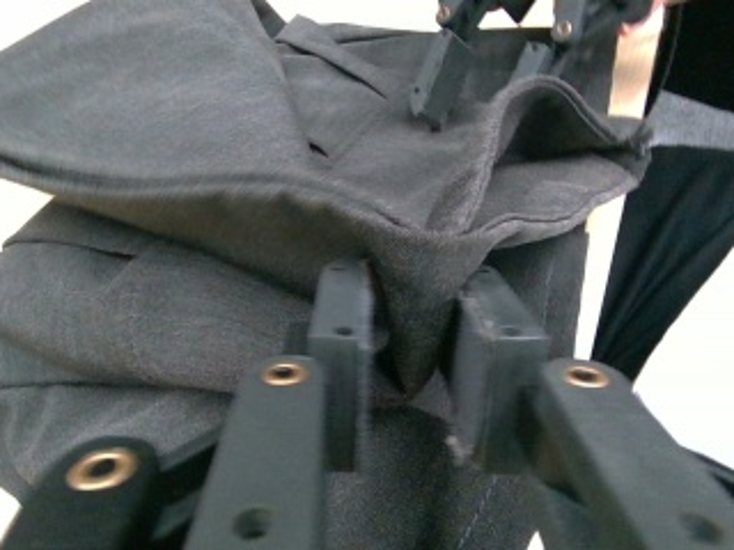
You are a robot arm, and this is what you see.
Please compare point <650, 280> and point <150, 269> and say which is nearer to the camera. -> point <150, 269>
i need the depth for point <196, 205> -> 13.4 centimeters
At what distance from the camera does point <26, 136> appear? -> 16.2 centimeters
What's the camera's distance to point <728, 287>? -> 23.8 centimeters
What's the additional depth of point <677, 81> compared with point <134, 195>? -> 100.8 centimeters
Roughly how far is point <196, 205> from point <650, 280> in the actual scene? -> 26.1 centimeters
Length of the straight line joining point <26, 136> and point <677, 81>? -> 135.2 centimeters
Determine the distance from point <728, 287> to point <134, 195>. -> 26.0 centimeters
